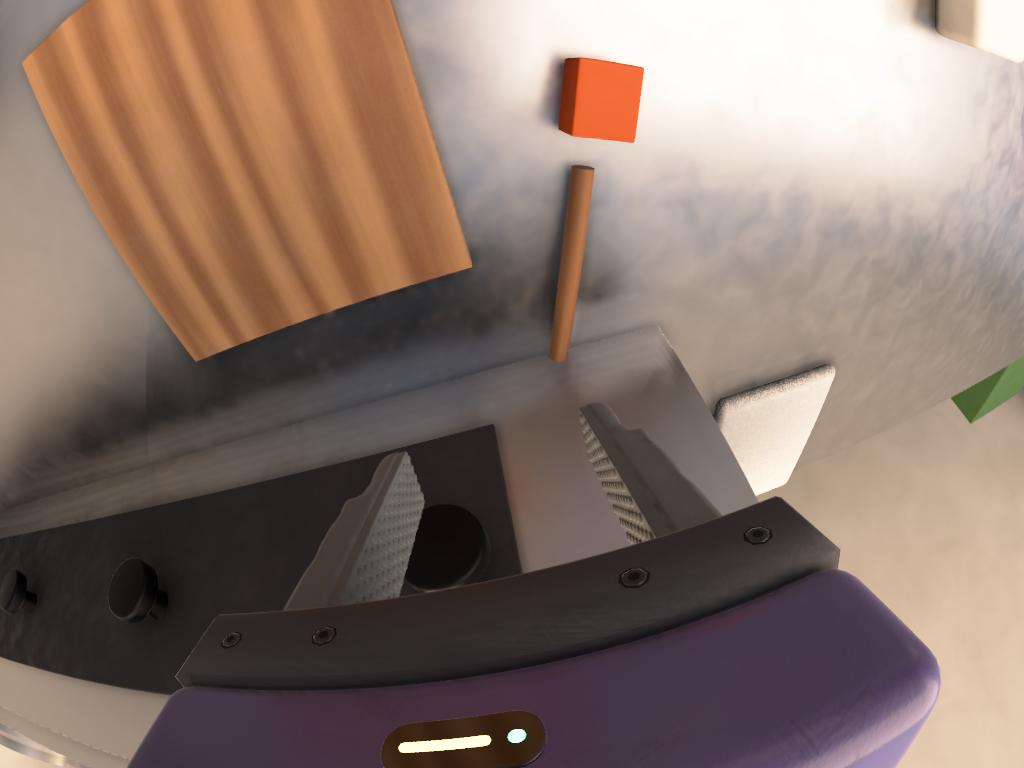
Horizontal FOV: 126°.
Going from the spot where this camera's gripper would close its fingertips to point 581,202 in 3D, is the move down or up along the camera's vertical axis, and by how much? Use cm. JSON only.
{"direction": "up", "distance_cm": 17.9}

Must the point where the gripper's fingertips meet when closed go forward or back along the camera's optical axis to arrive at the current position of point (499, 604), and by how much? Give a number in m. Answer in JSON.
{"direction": "back", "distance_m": 0.118}

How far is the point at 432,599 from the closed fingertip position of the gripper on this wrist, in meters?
0.114

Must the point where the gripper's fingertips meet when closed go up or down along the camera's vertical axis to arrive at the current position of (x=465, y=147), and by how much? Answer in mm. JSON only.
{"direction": "up", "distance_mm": 216}

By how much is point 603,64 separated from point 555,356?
273 millimetres

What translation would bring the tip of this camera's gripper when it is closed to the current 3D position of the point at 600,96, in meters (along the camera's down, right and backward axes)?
(-0.232, 0.068, -0.099)

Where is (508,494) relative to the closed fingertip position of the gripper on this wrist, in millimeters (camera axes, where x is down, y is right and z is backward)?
(66, 2, -211)

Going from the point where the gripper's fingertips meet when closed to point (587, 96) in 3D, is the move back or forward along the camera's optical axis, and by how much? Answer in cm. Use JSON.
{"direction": "forward", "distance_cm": 9.8}

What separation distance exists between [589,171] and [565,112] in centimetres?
5.6

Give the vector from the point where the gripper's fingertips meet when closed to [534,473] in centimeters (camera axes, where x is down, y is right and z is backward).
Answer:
(5.0, 2.5, -22.0)

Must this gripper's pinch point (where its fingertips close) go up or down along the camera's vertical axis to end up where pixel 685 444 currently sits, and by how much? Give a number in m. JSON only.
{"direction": "down", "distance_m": 0.024}

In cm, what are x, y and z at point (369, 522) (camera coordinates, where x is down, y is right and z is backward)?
(4.0, -4.1, -12.7)

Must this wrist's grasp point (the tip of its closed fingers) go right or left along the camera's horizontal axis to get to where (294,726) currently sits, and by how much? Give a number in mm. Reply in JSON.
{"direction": "left", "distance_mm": 23}

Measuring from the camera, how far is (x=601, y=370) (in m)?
0.470

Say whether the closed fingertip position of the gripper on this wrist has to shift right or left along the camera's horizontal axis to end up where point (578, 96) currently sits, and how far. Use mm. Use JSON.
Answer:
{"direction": "right", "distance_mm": 52}

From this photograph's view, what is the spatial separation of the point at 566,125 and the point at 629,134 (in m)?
0.047

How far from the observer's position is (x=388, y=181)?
1.061 ft

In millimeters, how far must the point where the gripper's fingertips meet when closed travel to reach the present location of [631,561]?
119

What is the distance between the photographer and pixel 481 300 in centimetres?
44.2

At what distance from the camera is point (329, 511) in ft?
1.348
